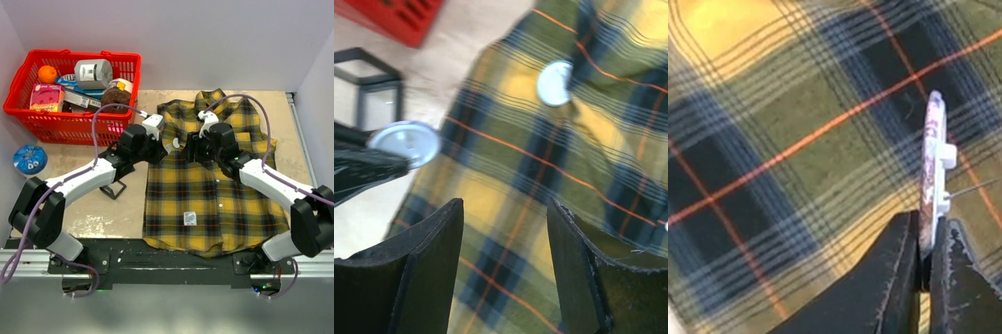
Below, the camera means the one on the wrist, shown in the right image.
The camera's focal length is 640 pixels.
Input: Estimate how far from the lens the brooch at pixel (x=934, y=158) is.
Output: 123mm
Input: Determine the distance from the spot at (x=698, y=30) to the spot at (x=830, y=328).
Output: 202mm
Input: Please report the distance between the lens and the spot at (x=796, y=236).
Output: 262mm
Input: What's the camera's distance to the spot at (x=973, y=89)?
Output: 277mm
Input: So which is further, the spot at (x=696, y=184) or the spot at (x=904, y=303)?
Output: the spot at (x=696, y=184)
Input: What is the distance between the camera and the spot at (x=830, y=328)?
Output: 87mm
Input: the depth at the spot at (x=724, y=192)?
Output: 258mm
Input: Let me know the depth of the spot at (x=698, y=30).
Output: 267mm
